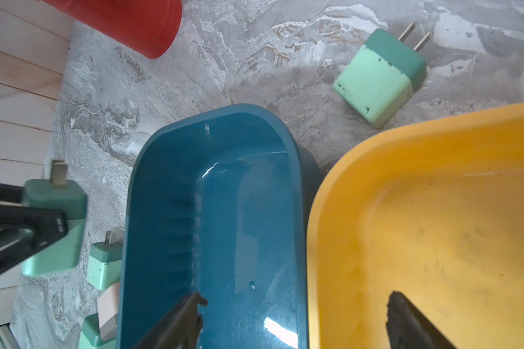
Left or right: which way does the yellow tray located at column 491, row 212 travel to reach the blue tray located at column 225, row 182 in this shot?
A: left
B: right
A
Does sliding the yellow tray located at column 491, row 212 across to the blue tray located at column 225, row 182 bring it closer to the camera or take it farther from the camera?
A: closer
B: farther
B
